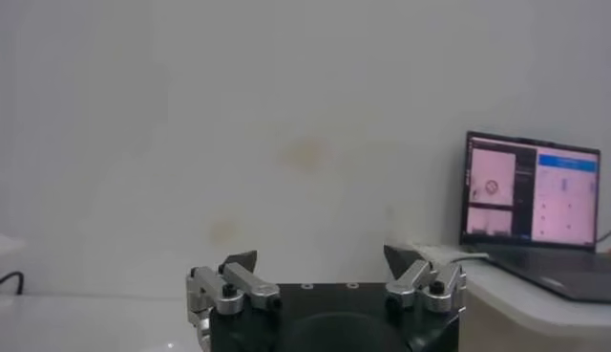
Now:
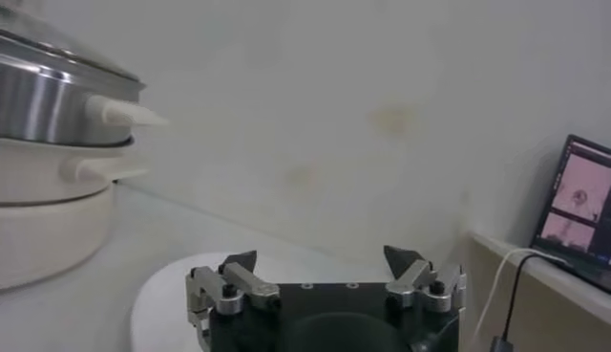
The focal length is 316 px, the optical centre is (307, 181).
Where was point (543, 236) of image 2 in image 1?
[469, 231]
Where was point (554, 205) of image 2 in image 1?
[470, 199]
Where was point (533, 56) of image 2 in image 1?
[417, 67]
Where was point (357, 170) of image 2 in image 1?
[279, 212]
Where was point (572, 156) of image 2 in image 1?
[475, 150]
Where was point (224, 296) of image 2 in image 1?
on the gripper
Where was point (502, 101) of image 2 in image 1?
[400, 114]
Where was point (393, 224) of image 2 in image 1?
[329, 255]
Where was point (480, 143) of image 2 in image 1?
[391, 158]
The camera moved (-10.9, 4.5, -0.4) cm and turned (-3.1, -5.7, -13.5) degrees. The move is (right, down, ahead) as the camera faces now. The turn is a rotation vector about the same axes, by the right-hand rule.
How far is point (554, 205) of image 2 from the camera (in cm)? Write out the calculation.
Match in image 1: (470, 199)
Lens distortion: small
Without the rotation = (470, 199) rotated by (3.1, 5.7, 13.5) degrees = (503, 226)
Parallax in x = 503 − 554 = -51 px
Pixels from centre = 503 − 307 = 196 px
Depth = (focal length × move right − pixels from centre × move ahead) ÷ parallax = (316 × (-10.9) − 196 × (-0.4)) ÷ (-51) = (-3444.4 − (-78.4)) ÷ (-51) = -3366 ÷ (-51) = 66.0 cm
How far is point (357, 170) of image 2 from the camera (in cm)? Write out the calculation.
Match in image 1: (279, 212)
Lens distortion: small
Without the rotation = (279, 212) rotated by (3.1, 5.7, 13.5) degrees = (306, 191)
Parallax in x = 306 − 357 = -51 px
Pixels from centre = 306 − 307 = -1 px
Depth = (focal length × move right − pixels from centre × move ahead) ÷ parallax = (316 × (-10.9) − (-1) × (-0.4)) ÷ (-51) = (-3444.4 − 0.4) ÷ (-51) = -3444.8 ÷ (-51) = 67.5 cm
